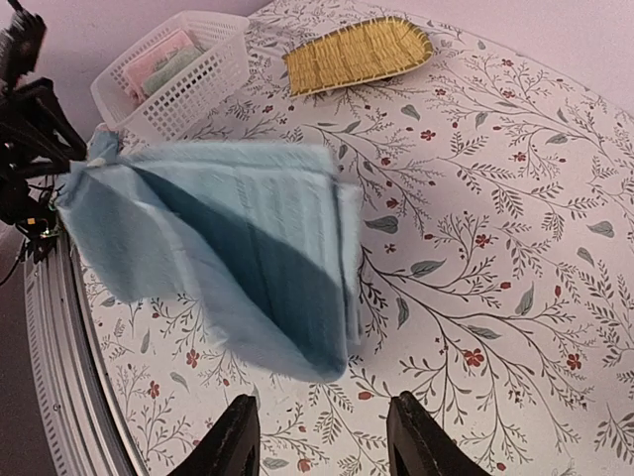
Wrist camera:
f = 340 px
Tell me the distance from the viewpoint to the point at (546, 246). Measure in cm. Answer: 26.1 cm, roughly.
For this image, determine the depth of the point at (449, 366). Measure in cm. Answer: Roughly 24.3 cm from the viewpoint.
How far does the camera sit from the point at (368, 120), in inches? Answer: Its depth is about 15.6 in.
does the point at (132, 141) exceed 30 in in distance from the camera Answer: No
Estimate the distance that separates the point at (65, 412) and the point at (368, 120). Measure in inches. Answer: Around 21.8 in.
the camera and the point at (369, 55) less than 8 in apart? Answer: No
